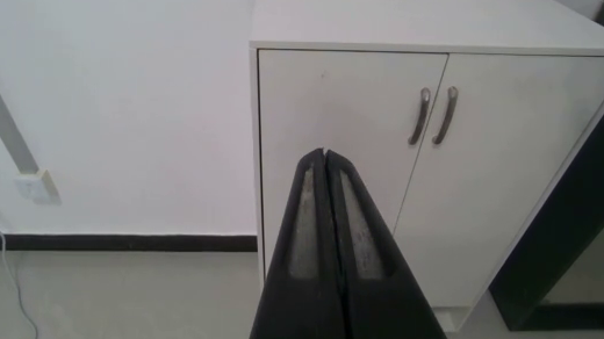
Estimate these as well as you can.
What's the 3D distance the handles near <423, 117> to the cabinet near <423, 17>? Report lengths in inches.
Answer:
~6.1 in
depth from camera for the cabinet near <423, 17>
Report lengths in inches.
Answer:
~23.0 in
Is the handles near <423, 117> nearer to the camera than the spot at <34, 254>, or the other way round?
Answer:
The handles near <423, 117>
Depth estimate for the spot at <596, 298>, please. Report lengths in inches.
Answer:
~40.2 in
